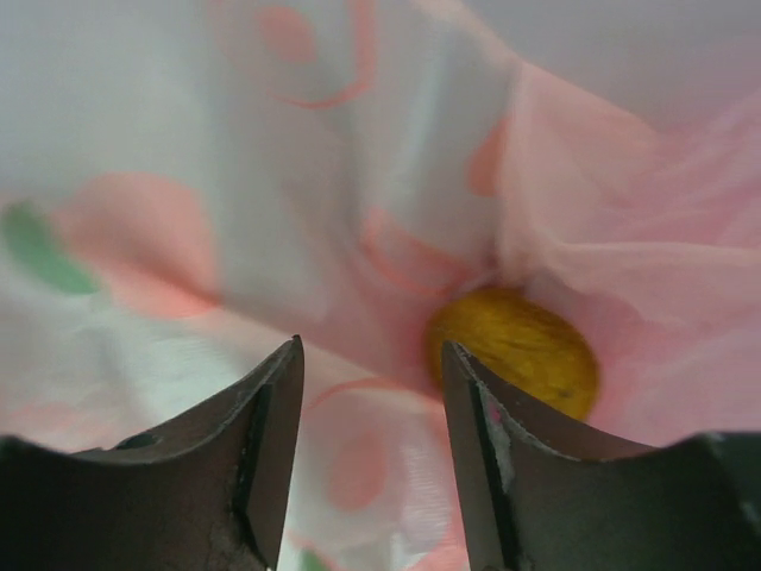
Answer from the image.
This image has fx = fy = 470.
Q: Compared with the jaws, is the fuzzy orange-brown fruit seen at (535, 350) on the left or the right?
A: right
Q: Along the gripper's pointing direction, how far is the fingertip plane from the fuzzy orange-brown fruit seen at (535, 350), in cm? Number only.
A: 1.7
